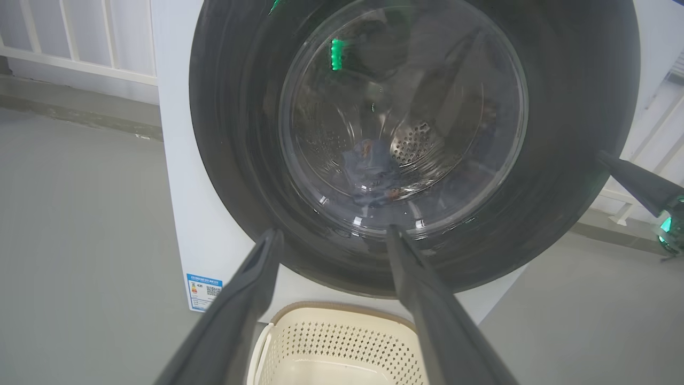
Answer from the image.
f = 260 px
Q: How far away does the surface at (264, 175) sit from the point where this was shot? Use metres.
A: 0.330 m.
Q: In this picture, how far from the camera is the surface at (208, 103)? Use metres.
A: 0.279 m.
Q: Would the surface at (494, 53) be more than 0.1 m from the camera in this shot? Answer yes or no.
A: Yes.
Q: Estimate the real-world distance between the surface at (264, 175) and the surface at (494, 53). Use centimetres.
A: 29.4 cm.
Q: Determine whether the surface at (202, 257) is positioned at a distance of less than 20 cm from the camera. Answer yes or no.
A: No.
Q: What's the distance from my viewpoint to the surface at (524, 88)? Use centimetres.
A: 27.1 cm.
